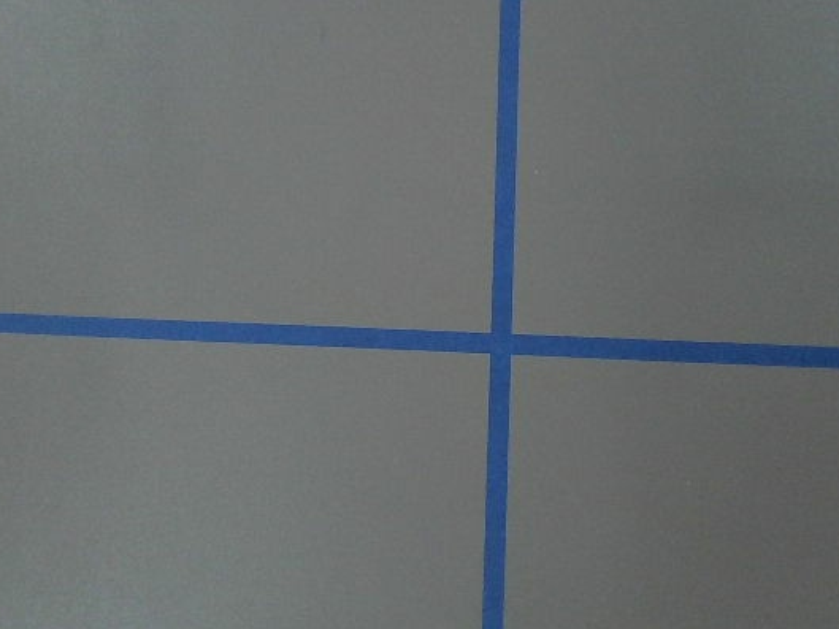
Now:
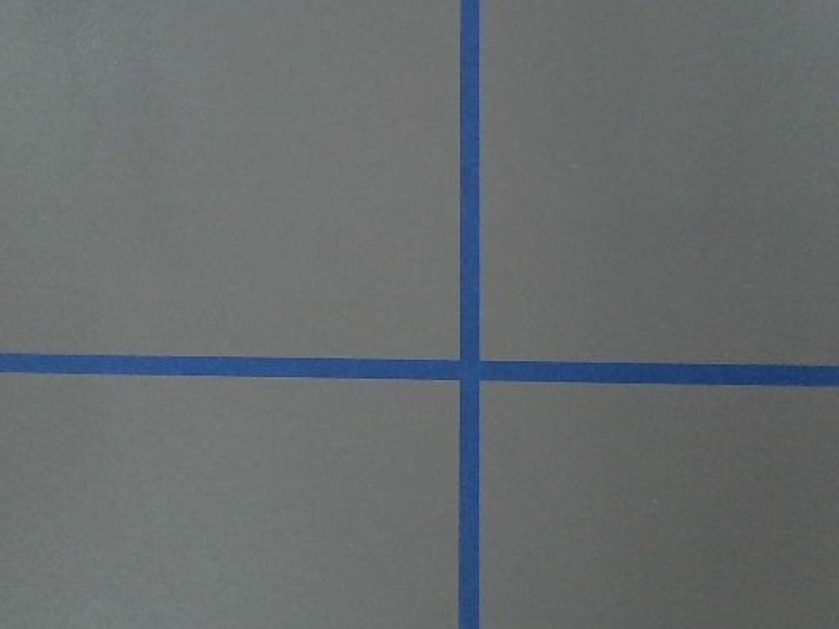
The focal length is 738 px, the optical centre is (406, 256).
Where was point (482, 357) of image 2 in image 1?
[514, 331]
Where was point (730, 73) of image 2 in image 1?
[780, 43]
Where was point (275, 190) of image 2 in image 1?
[303, 152]
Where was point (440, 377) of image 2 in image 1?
[469, 350]
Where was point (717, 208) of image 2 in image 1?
[762, 182]
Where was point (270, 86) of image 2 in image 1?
[300, 43]
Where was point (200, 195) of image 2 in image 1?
[225, 155]
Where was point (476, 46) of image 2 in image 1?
[516, 8]
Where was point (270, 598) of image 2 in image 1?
[288, 571]
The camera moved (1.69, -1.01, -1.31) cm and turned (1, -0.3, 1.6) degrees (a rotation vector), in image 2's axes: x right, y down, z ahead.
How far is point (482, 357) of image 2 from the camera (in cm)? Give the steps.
Match in image 1: (514, 331)
Lens distortion: small
With the camera's turn undone = (514, 331) rotated by (-1, 0.3, -1.6) degrees = (520, 341)
Shift in x = 520 − 482 = 38 px
Pixels from centre = 520 − 406 = 114 px
Depth = (focal length × move right − pixels from centre × move ahead) / shift = (738 × 1.69 − 114 × (-1.31)) / 38 = (1247.22 − (-149.34)) / 38 = 1396.56 / 38 = 36.8 cm
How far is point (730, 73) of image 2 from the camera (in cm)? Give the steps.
Match in image 1: (780, 43)
Lens distortion: small
With the camera's turn undone = (780, 43) rotated by (-1, 0.3, -1.6) degrees = (777, 46)
Shift in x = 777 − 730 = 47 px
Pixels from centre = 777 − 406 = 371 px
Depth = (focal length × move right − pixels from centre × move ahead) / shift = (738 × 1.69 − 371 × (-1.31)) / 47 = (1247.22 − (-486.01)) / 47 = 1733.23 / 47 = 36.9 cm
